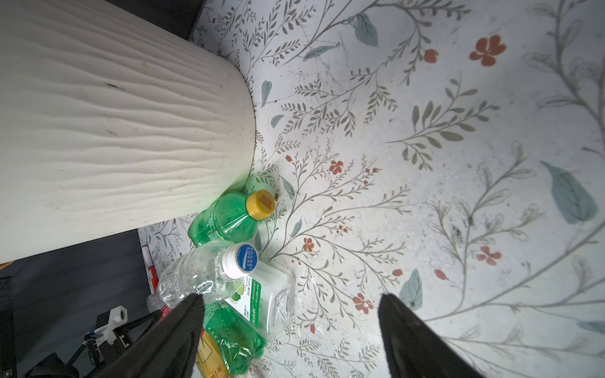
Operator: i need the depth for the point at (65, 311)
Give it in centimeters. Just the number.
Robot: 59.4
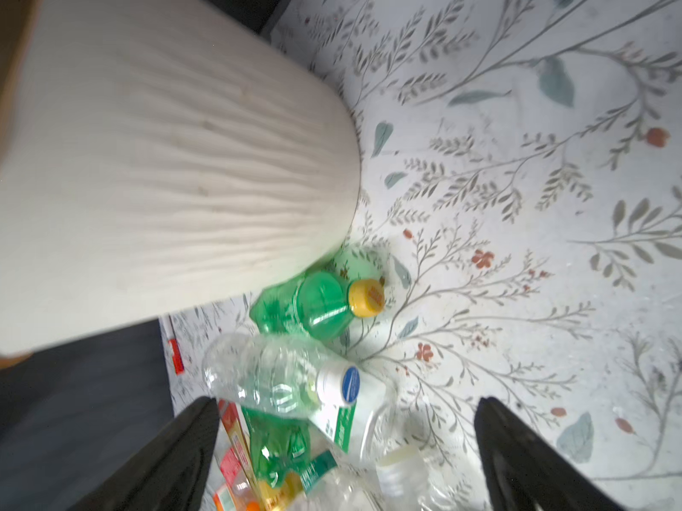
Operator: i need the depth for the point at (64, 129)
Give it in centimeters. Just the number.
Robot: 11.4
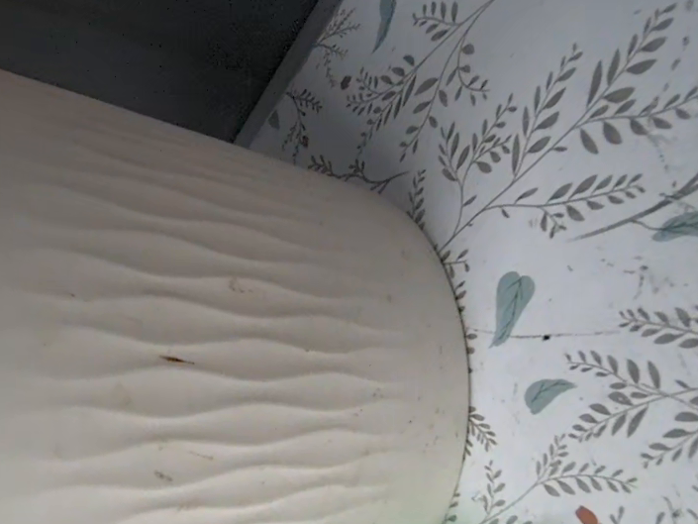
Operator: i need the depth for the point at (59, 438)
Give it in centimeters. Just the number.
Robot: 17.3
